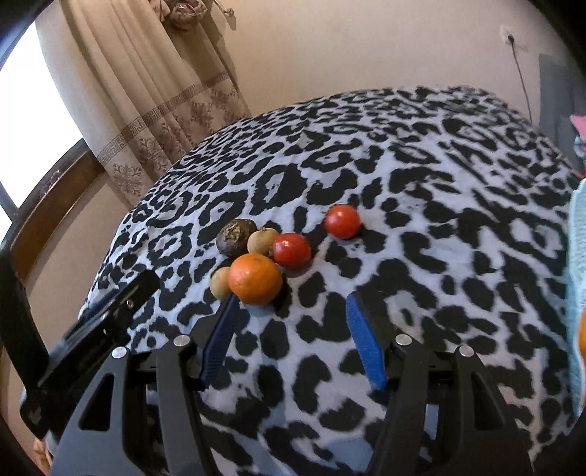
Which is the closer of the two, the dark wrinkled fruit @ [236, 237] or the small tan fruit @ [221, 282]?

the small tan fruit

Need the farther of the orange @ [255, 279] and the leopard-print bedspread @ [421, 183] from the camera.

the leopard-print bedspread

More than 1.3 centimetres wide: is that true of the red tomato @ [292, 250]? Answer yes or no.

yes

